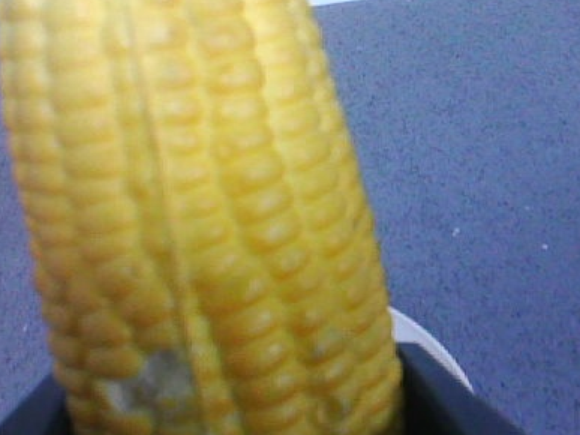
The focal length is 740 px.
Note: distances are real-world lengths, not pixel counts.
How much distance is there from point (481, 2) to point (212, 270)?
2.139ft

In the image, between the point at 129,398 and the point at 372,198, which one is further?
the point at 372,198

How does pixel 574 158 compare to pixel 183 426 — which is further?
pixel 574 158

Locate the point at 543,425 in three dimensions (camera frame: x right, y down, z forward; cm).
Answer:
(14.3, 11.8, 44.0)

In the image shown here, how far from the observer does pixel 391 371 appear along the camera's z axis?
105 mm

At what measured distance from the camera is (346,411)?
0.318ft

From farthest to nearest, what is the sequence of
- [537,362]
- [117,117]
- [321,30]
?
1. [321,30]
2. [537,362]
3. [117,117]

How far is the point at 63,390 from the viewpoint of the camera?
0.331 feet

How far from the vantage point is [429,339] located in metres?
0.444

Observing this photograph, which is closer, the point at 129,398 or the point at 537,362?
the point at 129,398

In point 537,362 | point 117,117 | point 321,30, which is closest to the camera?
point 117,117

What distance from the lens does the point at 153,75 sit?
3.34 inches

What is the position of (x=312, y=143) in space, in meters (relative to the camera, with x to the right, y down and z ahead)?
(0.003, -0.009, 0.093)

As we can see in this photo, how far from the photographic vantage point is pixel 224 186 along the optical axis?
0.087m

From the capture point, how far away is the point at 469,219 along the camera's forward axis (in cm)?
53.4

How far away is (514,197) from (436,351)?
159 mm

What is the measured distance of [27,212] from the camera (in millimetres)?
92

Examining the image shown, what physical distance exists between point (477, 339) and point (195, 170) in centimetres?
41.7

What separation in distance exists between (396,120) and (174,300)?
0.526m

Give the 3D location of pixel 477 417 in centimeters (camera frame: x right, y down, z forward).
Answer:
(2.3, 2.5, 9.4)

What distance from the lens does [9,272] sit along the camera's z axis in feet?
1.698
